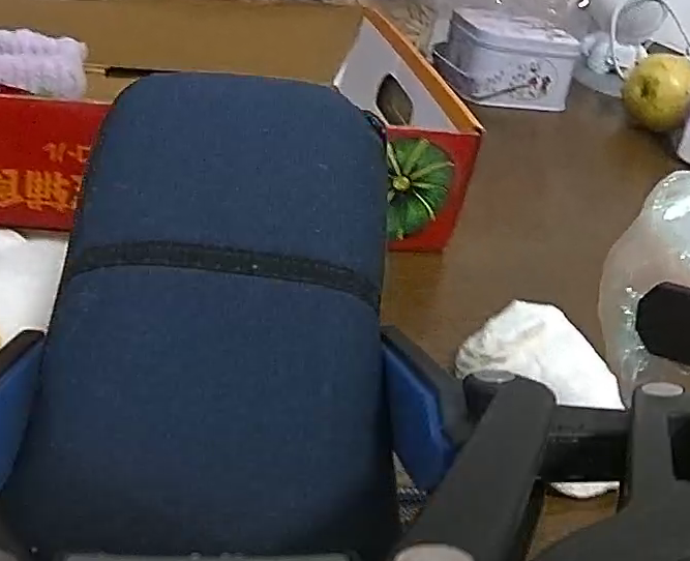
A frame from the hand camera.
A string stretched from the point at (441, 330) to the point at (437, 181) would measure 7.6 centimeters.
The camera is separated from the point at (197, 318) by 13.3 centimeters.
Looking through the camera, the point at (347, 285) is about 14.4 centimeters away.
The range from the camera to the point at (441, 330) is 35.6 centimeters.
In this image, the depth of the point at (393, 144) is roughly 36.3 centimeters.
Between the point at (197, 318) and the point at (347, 285), the distance is 2.9 centimeters.
The distance between the lens and the point at (437, 181) is 38.2 centimeters.
